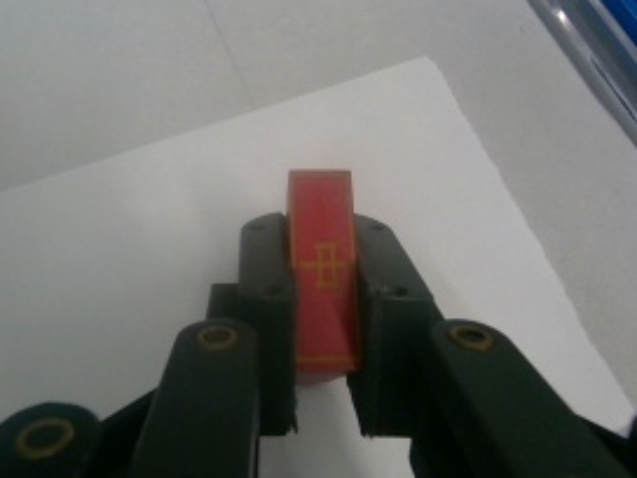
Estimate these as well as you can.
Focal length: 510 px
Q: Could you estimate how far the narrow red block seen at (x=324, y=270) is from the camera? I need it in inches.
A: about 3.5 inches
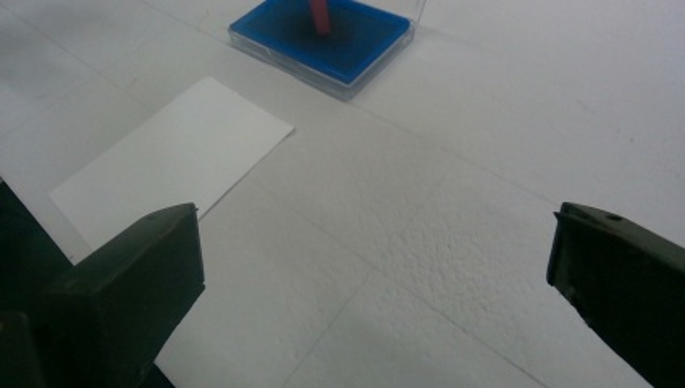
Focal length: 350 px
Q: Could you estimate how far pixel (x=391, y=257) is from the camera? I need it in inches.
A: about 7.7 inches
